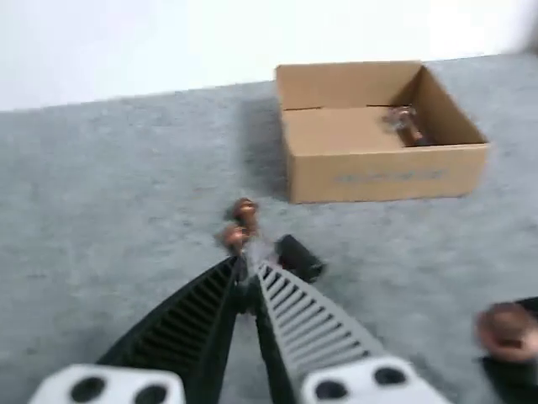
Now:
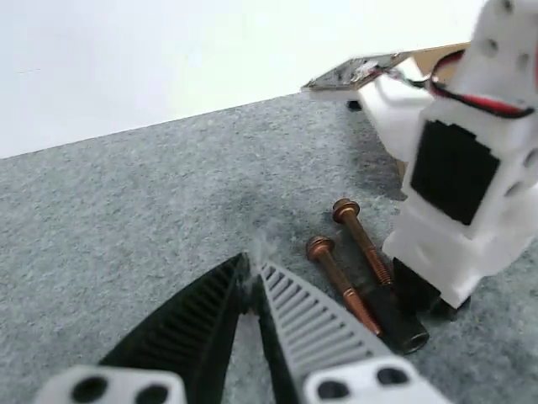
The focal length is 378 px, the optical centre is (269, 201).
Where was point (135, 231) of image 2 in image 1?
[16, 228]
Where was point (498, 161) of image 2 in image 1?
moved
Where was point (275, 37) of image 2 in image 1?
[173, 31]
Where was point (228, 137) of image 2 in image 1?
[120, 129]
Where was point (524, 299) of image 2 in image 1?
[377, 286]
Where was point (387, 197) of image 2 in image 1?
[274, 198]
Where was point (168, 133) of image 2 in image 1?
[54, 120]
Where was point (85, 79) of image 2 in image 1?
out of view
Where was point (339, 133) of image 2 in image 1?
[234, 134]
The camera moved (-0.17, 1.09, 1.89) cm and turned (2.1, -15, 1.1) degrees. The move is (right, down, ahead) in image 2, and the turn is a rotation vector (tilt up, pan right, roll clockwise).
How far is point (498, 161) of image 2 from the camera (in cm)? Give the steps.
In image 1: it moved, so can't triangulate
Depth by eye ≈ 11.7 cm
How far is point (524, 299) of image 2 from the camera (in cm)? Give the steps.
In image 1: (377, 286)
Lens distortion: small
With the camera's turn undone = (377, 286) rotated by (-2.1, 15, -1.1) degrees = (499, 309)
Disparity in x = 499 - 524 = -25 px
Pixels from centre = 499 - 269 = 230 px
Depth = (focal length * move right - pixels from centre * move ahead) / disparity = (378 * (-0.17) - 230 * 1.89) / (-25) = (-64.26 - 434.7) / (-25) = -498.96 / (-25) = 20.0 cm
